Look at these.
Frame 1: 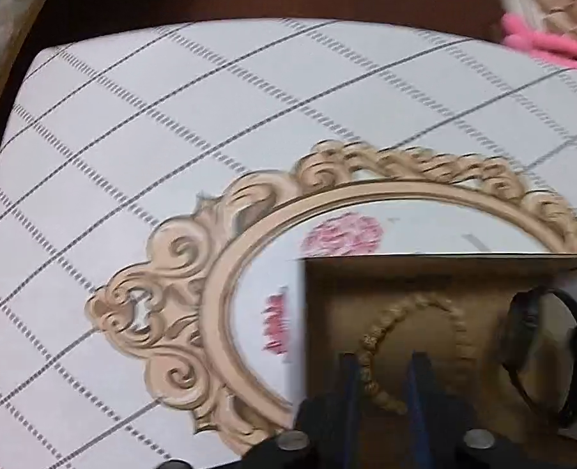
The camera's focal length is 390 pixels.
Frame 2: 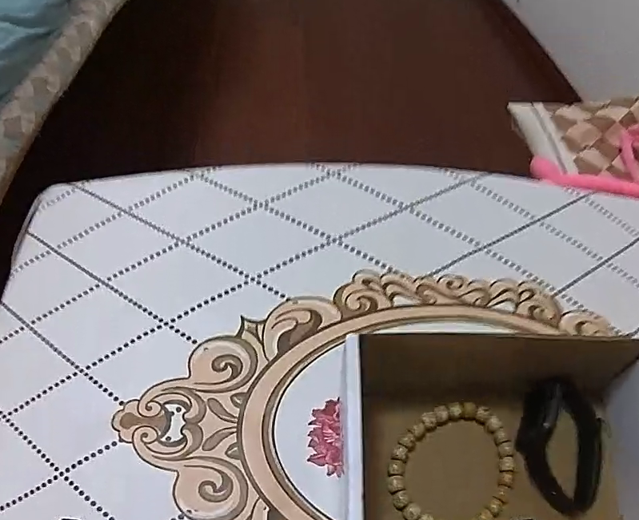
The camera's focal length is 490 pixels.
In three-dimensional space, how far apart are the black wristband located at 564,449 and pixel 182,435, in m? about 0.226 meters
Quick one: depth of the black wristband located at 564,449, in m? about 0.251 meters
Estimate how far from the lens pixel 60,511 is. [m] about 0.225 meters
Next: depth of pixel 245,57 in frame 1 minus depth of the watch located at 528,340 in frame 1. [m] about 0.086 meters
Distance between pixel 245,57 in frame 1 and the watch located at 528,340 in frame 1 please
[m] about 0.259 meters
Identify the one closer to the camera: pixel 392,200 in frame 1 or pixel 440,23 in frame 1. pixel 392,200 in frame 1
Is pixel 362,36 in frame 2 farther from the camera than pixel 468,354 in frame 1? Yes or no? yes
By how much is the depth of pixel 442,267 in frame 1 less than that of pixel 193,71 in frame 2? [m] 1.141 meters
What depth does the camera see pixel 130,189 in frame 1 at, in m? about 0.241 meters
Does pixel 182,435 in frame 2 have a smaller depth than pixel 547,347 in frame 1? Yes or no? no
